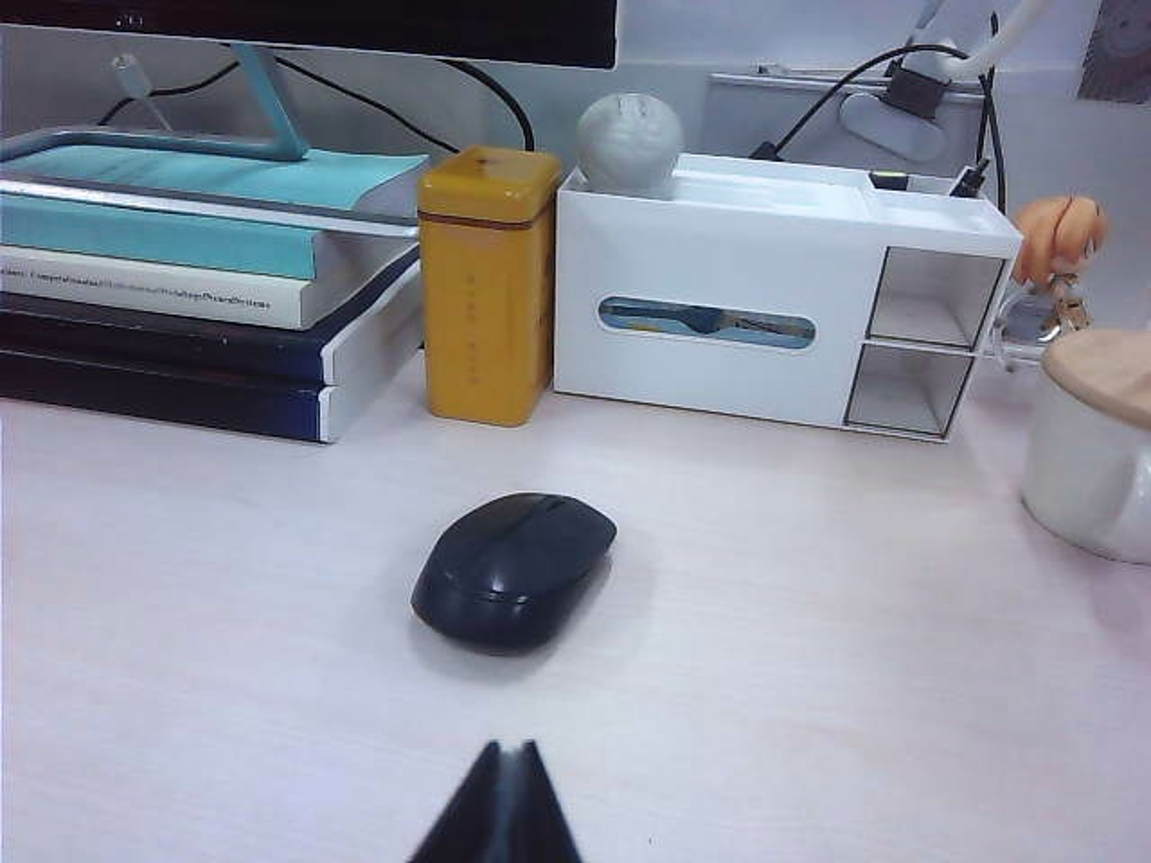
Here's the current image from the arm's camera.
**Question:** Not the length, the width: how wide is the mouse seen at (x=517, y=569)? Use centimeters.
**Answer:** The real-world width of the mouse seen at (x=517, y=569) is close to 6 cm.

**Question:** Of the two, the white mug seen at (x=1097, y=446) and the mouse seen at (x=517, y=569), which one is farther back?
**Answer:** Measured from the camera, the farther of the white mug seen at (x=1097, y=446) and the mouse seen at (x=517, y=569) is the white mug.

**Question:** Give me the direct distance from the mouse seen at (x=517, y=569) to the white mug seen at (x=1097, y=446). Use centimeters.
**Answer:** The real-world distance between the mouse seen at (x=517, y=569) and the white mug seen at (x=1097, y=446) is approximately 26 cm.

